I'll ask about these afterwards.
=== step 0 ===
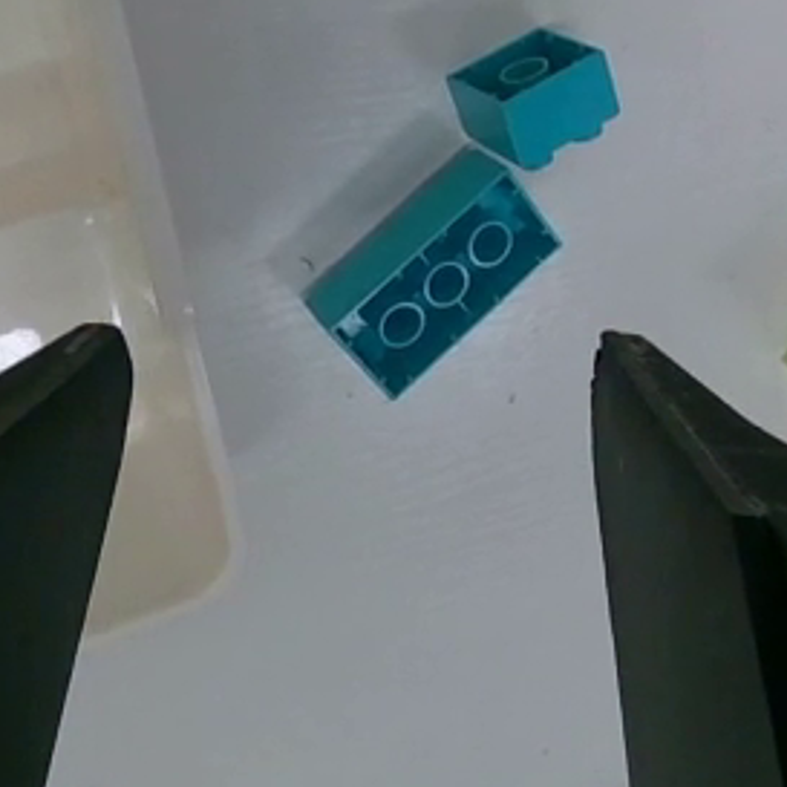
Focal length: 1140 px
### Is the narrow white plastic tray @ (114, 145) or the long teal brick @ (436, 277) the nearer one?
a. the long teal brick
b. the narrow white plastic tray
b.

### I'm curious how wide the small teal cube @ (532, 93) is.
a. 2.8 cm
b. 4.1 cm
b.

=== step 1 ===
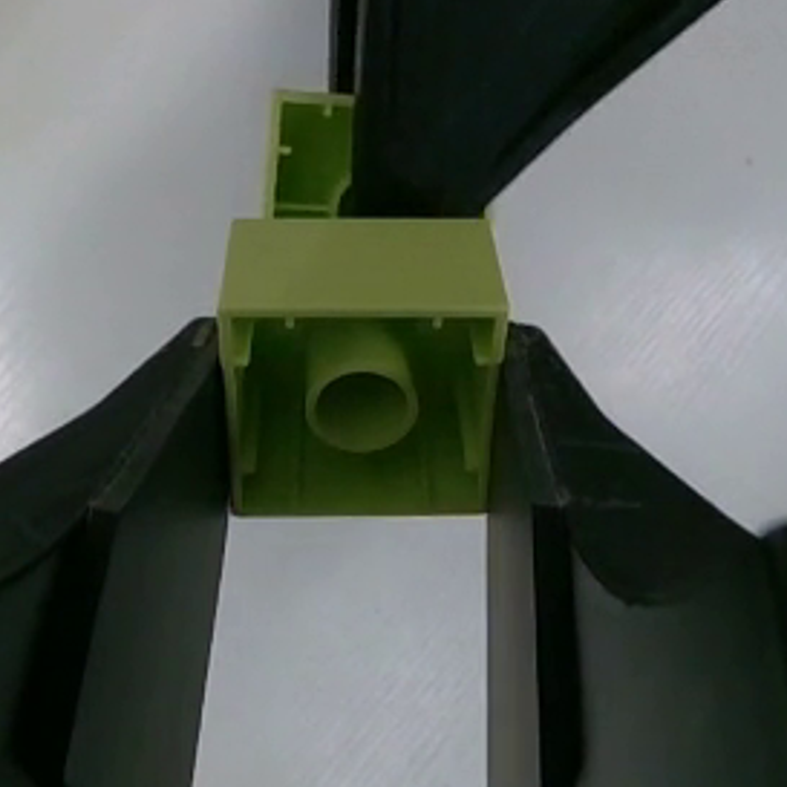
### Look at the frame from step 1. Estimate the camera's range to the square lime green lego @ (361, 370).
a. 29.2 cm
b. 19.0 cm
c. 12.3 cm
c.

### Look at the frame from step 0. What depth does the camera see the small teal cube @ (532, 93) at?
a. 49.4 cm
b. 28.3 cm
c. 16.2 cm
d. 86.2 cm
b.

